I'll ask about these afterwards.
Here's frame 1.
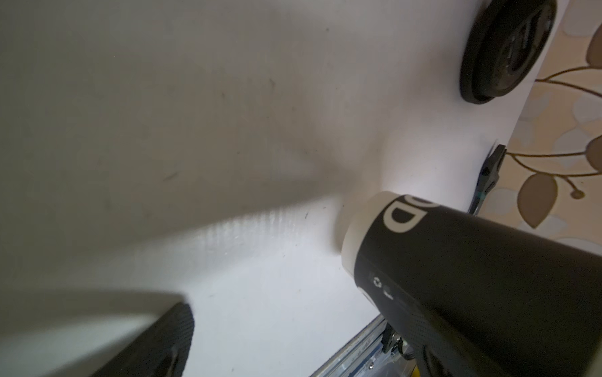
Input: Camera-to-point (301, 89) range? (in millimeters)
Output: approx. 98 mm
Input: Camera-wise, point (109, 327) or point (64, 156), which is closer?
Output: point (64, 156)
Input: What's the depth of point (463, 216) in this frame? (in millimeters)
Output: approx. 112 mm
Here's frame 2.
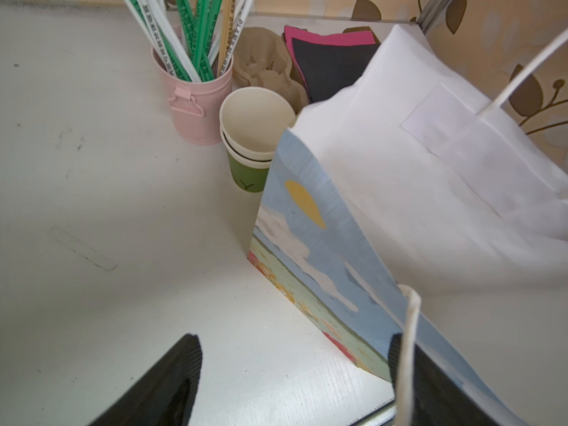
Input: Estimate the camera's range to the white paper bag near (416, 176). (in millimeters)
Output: approx. 195 mm
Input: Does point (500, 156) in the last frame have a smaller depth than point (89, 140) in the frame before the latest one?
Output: no
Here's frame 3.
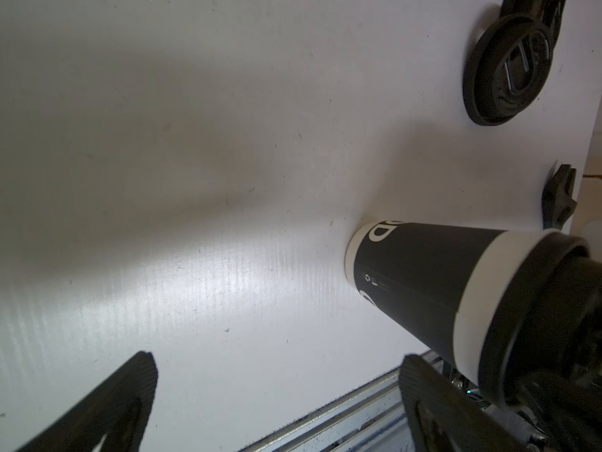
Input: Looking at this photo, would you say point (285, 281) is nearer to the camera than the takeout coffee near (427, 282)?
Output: no
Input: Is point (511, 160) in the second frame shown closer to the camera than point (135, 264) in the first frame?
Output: no
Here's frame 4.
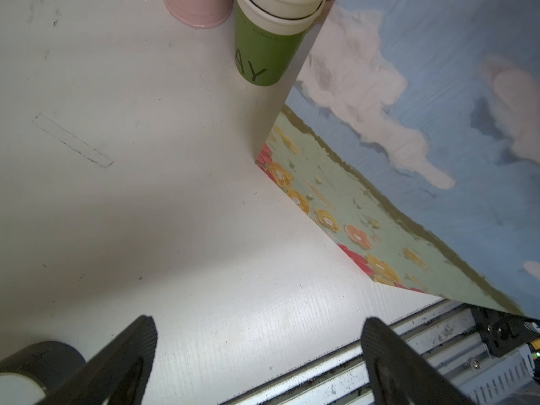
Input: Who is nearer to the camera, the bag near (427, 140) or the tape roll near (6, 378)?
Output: the bag
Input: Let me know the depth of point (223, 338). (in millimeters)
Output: approx. 240 mm
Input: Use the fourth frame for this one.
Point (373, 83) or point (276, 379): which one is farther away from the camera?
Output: point (276, 379)
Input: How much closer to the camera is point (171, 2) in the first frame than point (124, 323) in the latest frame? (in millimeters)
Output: 157 mm
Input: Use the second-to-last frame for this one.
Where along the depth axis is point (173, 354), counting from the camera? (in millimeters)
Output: approx. 154 mm
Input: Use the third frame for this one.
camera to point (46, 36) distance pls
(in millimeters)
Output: approx. 101 mm
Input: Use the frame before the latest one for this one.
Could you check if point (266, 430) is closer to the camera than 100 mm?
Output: no
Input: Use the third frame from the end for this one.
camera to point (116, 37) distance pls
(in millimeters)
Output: approx. 427 mm
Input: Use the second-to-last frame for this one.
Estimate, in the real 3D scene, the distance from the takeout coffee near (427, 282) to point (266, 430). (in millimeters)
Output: approx. 172 mm
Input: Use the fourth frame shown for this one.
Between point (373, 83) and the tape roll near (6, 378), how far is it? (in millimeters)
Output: approx. 328 mm
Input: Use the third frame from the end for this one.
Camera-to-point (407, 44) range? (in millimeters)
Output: approx. 134 mm
